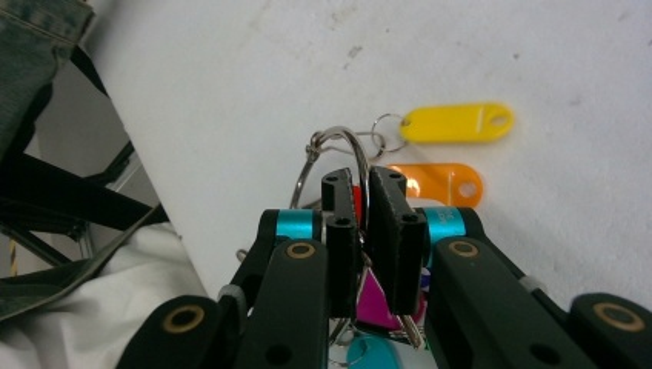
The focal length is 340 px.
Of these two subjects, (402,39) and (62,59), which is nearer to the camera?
(402,39)

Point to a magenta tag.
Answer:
(372, 300)

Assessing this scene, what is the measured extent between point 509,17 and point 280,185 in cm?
14.0

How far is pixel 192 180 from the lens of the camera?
0.229 meters

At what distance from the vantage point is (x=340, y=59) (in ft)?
0.640

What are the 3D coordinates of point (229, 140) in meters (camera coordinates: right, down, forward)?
(-0.063, -0.029, 0.222)

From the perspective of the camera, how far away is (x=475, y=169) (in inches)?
5.59

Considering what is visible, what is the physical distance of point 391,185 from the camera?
95mm

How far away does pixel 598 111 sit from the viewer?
126 millimetres

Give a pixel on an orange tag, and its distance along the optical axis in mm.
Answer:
(442,183), 146 mm

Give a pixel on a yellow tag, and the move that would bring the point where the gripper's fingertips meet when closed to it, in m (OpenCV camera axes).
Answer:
[457, 125], offset (0.050, -0.033, 0.035)

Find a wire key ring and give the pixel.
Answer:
(339, 142)

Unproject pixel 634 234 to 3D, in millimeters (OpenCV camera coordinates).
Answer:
(104, 17, 112)

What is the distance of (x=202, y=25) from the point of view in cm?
27.9

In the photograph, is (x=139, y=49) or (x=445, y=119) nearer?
(x=445, y=119)

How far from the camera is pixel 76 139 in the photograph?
1.876 m

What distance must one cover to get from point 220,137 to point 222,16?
111 millimetres

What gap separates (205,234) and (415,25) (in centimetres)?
17.2

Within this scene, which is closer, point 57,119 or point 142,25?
point 142,25

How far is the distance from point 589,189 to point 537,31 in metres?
0.073

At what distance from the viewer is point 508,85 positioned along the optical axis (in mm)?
145
